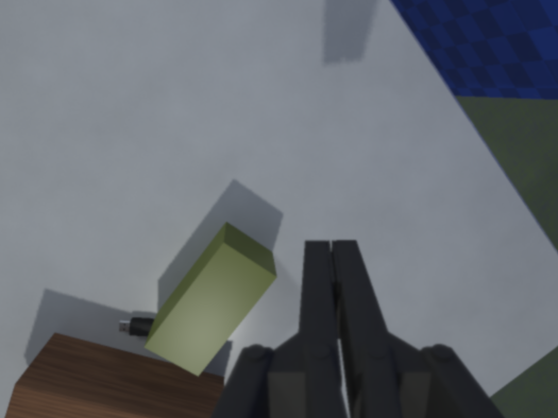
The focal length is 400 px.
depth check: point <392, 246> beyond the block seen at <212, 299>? yes
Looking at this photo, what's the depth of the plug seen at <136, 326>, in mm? around 269 millimeters
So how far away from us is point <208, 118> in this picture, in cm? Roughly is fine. around 24 centimeters
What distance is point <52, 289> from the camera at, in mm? around 265 millimeters
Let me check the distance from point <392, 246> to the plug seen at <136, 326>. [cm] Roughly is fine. around 18 centimeters
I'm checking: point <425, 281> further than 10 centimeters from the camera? yes
